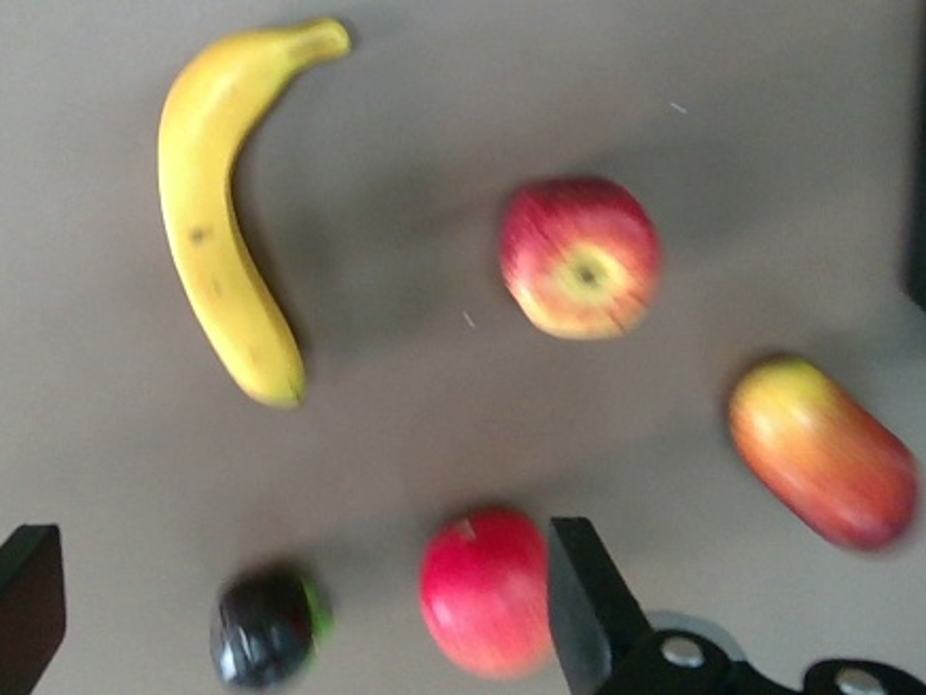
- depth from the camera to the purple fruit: 17in
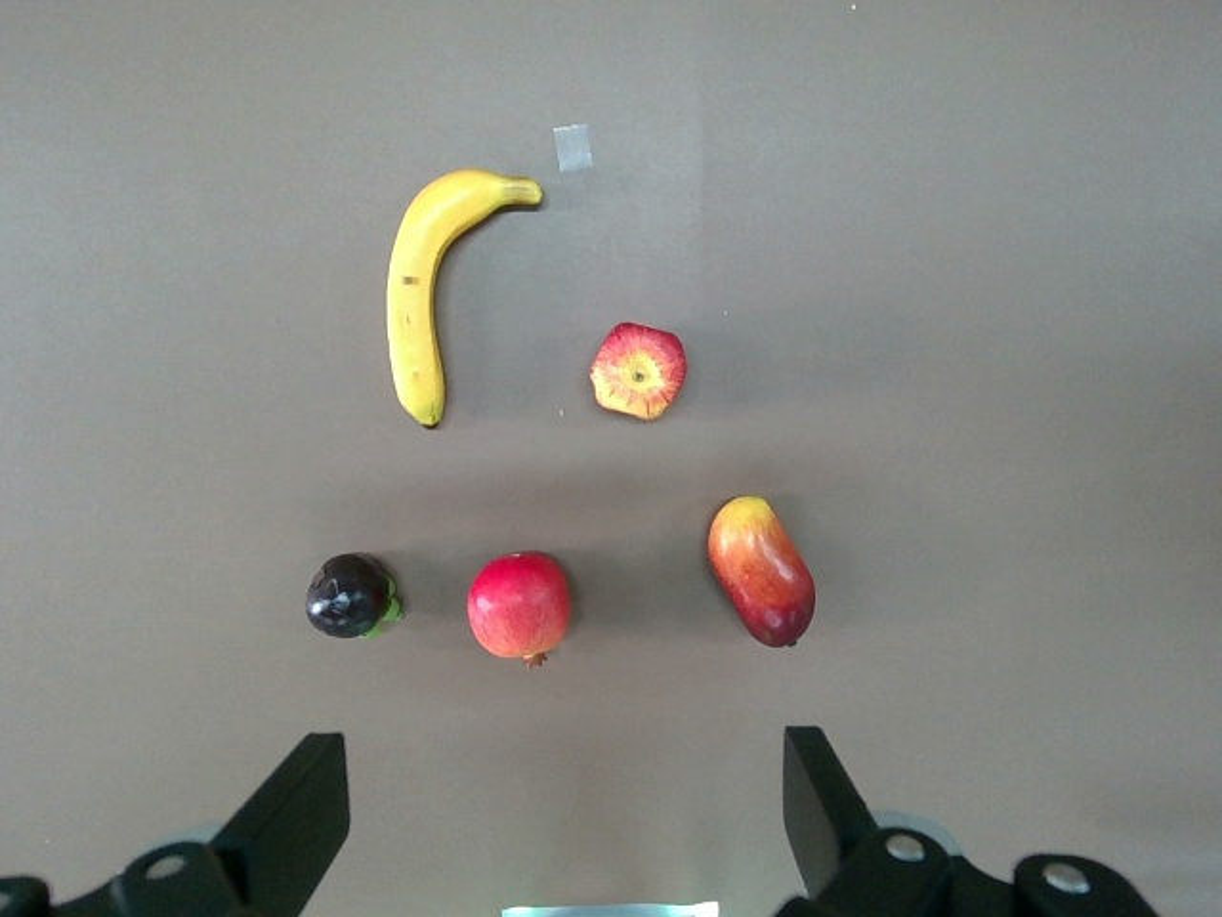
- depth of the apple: 20in
